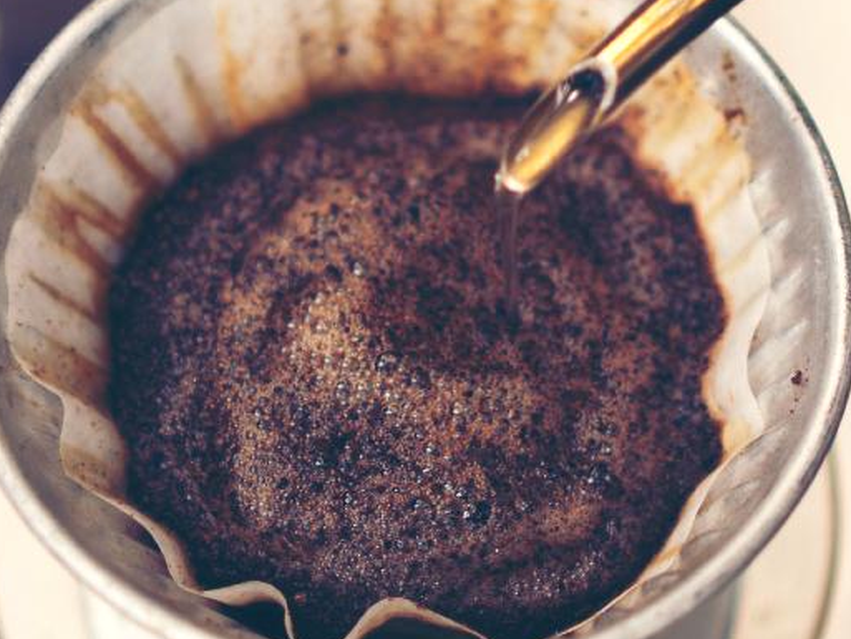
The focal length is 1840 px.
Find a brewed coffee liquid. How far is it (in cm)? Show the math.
Position in the image: (413, 372)
Edge pixels: (110, 324), (712, 420)
Span in the image = sqrt((712 - 110)^2 + (420 - 324)^2) = 610 px
Actual span ≈ 7.8 cm
Distance from the camera = focal length * actual span / span in the image = 1840 * 7.8 / 610 = 23.5 cm
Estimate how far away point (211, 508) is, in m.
0.23
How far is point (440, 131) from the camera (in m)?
0.25
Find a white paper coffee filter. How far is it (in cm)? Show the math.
Position in the image: (374, 47)
Edge pixels: (40, 155), (775, 221)
Span in the image = sqrt((775 - 40)^2 + (221 - 155)^2) = 738 px
Actual span ≈ 9.4 cm
Distance from the camera = focal length * actual span / span in the image = 1840 * 9.4 / 738 = 23.4 cm
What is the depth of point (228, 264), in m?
0.24
